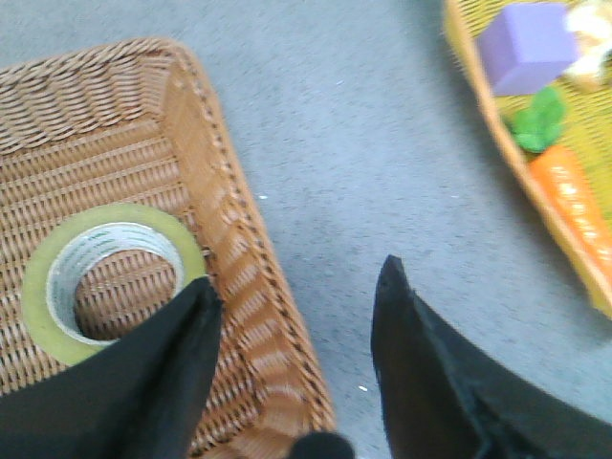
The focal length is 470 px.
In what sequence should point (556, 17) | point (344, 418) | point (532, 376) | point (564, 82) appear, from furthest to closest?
1. point (564, 82)
2. point (556, 17)
3. point (532, 376)
4. point (344, 418)

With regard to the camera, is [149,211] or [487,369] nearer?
[487,369]

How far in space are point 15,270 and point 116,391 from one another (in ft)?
1.103

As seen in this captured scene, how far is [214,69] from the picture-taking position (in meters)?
0.459

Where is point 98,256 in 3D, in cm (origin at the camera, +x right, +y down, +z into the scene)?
(-15.1, 3.5, 34.3)

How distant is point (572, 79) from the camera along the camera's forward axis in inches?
18.71

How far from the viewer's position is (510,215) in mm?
437

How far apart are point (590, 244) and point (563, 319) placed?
68 mm

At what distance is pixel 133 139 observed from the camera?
0.399m

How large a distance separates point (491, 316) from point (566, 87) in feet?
0.874

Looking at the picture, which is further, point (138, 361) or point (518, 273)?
point (518, 273)

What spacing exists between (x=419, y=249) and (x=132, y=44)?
0.948 ft

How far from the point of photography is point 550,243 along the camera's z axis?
1.414 feet

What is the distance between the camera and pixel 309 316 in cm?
37.4

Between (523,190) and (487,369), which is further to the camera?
(523,190)

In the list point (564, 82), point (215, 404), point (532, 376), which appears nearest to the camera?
point (215, 404)

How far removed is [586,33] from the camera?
0.459 m

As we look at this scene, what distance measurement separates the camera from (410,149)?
0.453 metres

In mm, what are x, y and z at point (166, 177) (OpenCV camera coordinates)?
(-116, -26, 390)

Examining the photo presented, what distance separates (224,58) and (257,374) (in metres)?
0.301

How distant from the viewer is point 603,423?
0.065 metres

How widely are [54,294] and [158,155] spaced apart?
0.472ft

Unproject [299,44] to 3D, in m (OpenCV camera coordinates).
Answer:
(-0.007, -0.170, 0.487)
